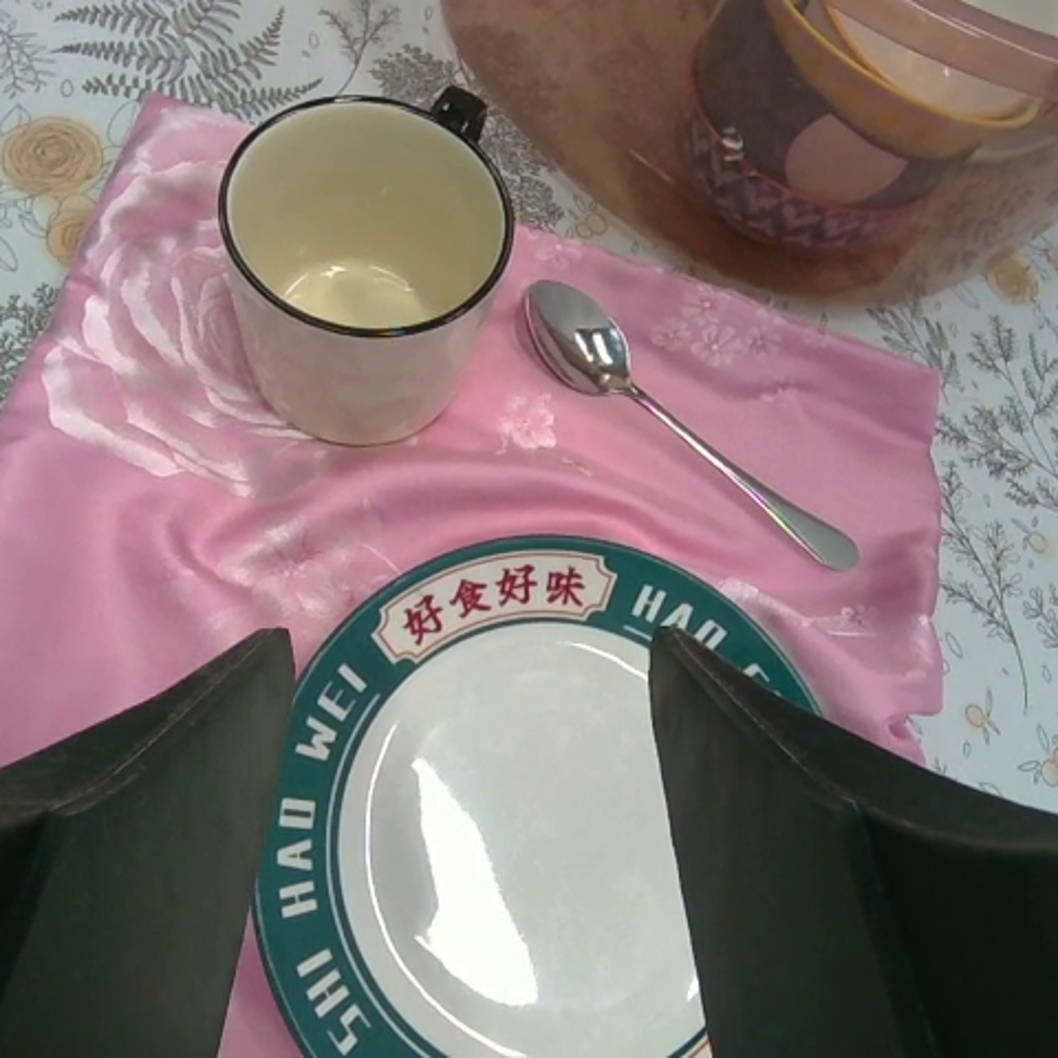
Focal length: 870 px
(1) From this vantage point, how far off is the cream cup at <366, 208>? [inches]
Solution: It's 12.2 in away.
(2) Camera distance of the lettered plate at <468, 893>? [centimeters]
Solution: Somewhere near 27.6 cm.
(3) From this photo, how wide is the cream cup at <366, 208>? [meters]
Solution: 0.083 m or so.
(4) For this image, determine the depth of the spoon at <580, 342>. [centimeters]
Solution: Roughly 34.2 cm.
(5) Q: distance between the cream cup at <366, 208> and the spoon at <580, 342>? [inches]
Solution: I get 3.8 in.
